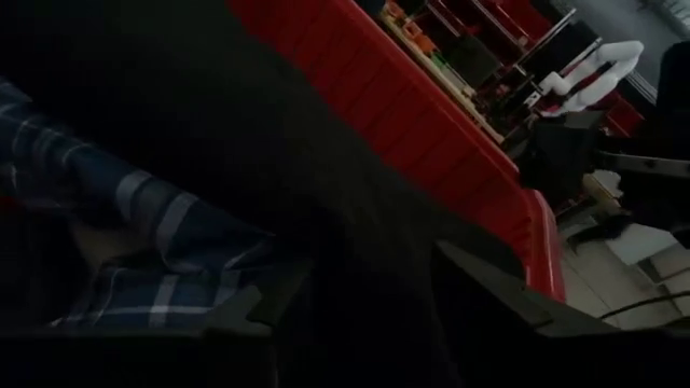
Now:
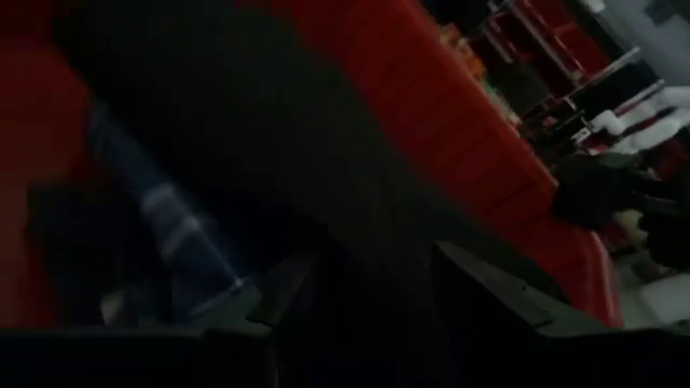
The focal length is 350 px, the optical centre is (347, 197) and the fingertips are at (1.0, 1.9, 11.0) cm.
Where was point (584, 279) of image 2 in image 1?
[527, 237]
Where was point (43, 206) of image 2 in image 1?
out of view
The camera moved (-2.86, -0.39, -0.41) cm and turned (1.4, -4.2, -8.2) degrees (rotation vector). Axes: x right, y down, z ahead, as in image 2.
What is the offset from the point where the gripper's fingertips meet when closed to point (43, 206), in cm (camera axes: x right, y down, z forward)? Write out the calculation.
In image 1: out of view, so can't triangulate
Estimated depth ≈ 21.3 cm
Right of the camera ≈ -18.7 cm
Down from the camera ≈ 0.6 cm
From the fingertips = (right, down, depth) − fingertips = (-18.7, 0.6, 21.3) − (1.0, 1.9, 11.0) = (-19.7, -1.3, 10.3) cm
Between the fingers? no
